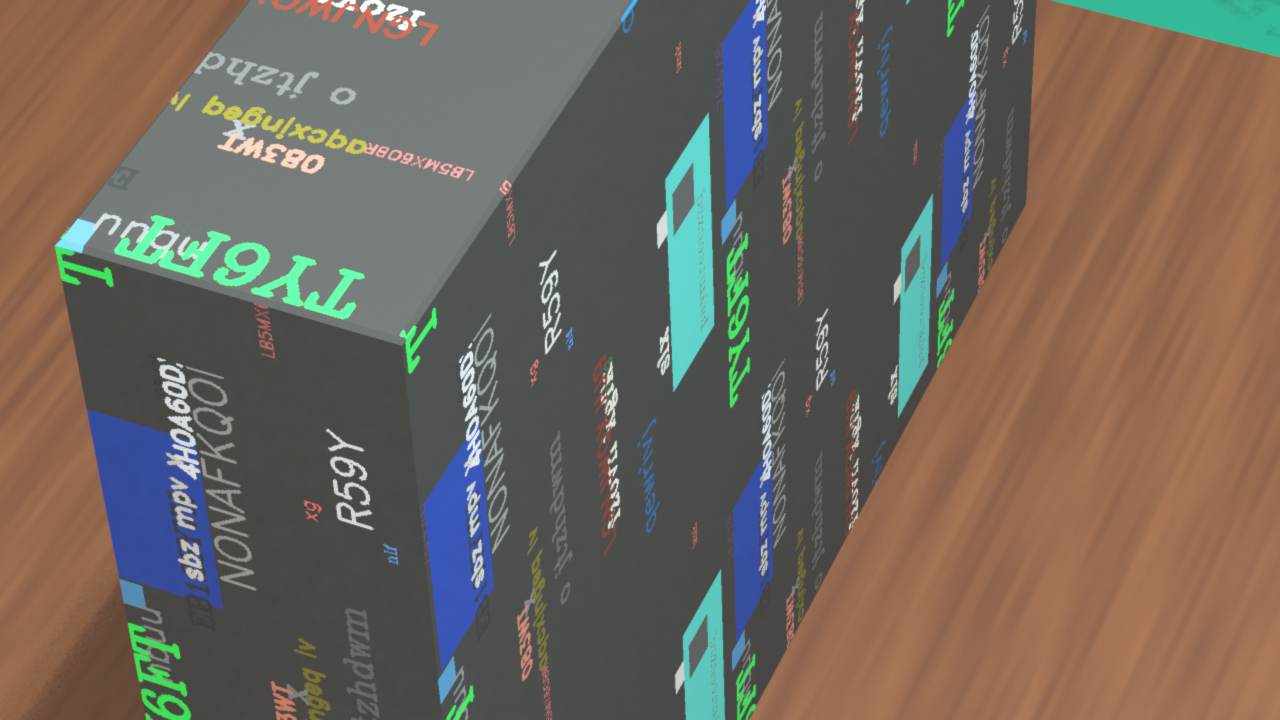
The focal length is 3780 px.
<question>Pixel (587, 516): less than 280 mm from camera?</question>
<answer>no</answer>
<question>For my depth test, please say which of pixel (465, 498) and pixel (595, 687) is the farther object.</question>
<answer>pixel (595, 687)</answer>
<question>Can you tell how far pixel (214, 502) is from the camera? Give it in millimetres. Number only.</question>
<answer>567</answer>
<question>For pixel (526, 353) and pixel (995, 141), whose distance to the camera is larger?</question>
<answer>pixel (995, 141)</answer>
<question>How much distance separates the camera from pixel (784, 478)? Give it in millimetres. Number only.</question>
<answer>725</answer>
<question>How distant is pixel (595, 687) from pixel (214, 502)? Give it in millimetres. Number only.</question>
<answer>105</answer>
<question>How far apart are pixel (995, 141) and pixel (465, 498) in real space, point to point? Give it in millimetres. Number only.</question>
<answer>276</answer>
